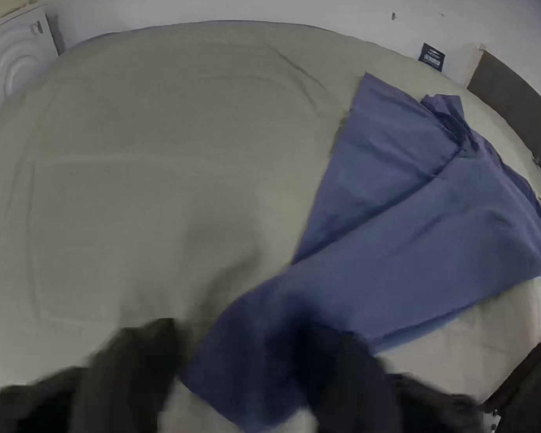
**Question:** the depth at pixel (75, 125) (centimetres)?
**Answer:** The range from the camera to pixel (75, 125) is 18.4 centimetres.

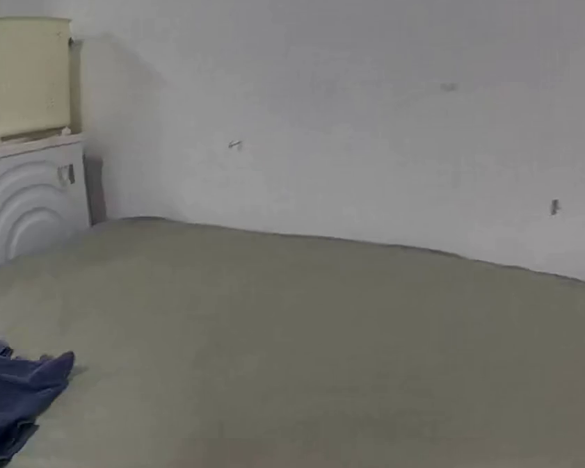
**Question:** the depth at pixel (118, 386) (centimetres)?
**Answer:** The range from the camera to pixel (118, 386) is 42.8 centimetres.

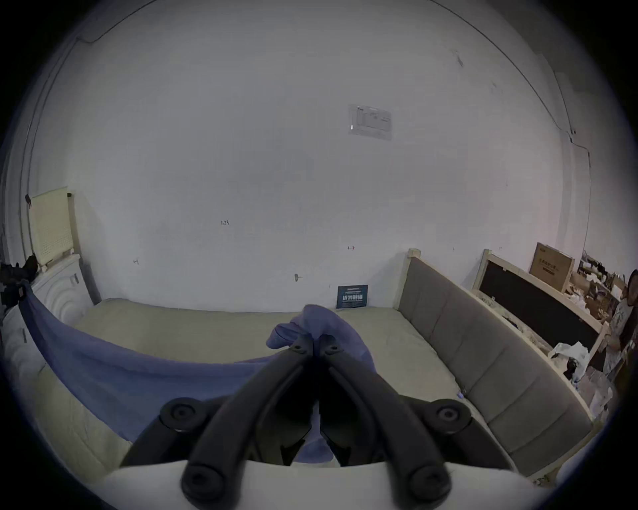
**Question:** the depth at pixel (333, 119) (centimetres)?
**Answer:** The range from the camera to pixel (333, 119) is 71.7 centimetres.

